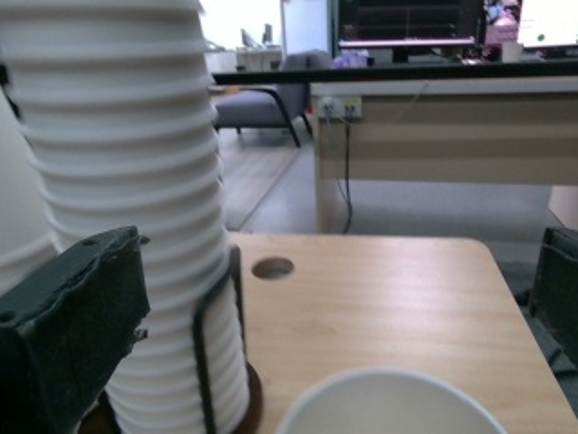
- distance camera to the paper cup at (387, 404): 169 millimeters
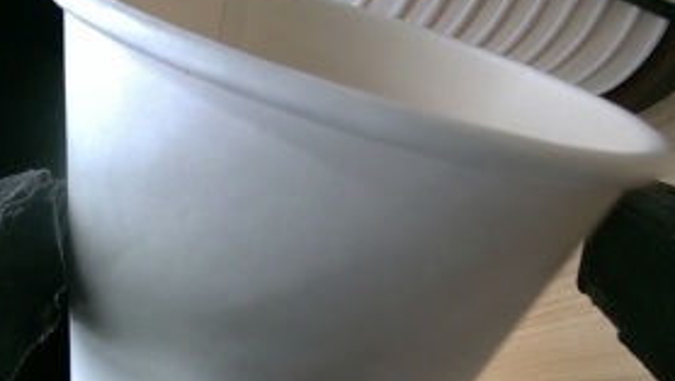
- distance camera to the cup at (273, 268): 54 millimeters
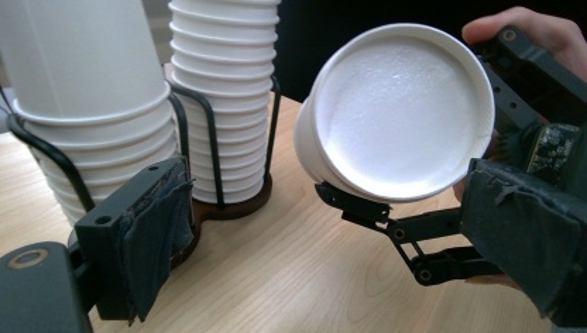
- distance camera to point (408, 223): 152 millimeters
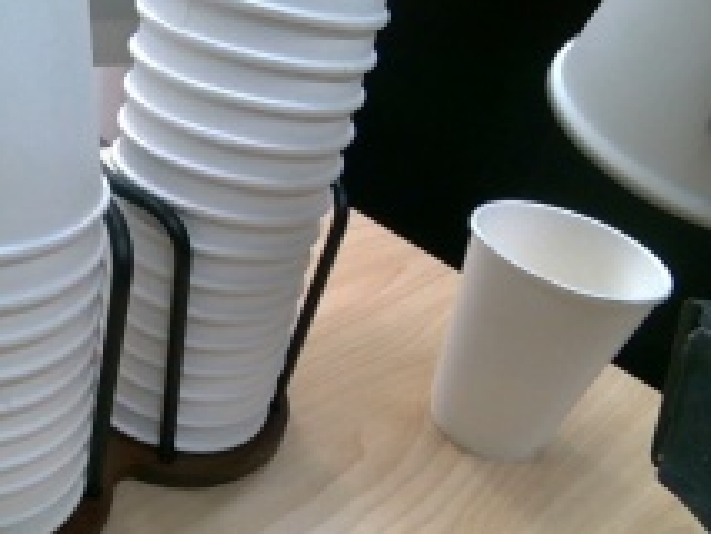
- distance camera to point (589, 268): 383 millimeters
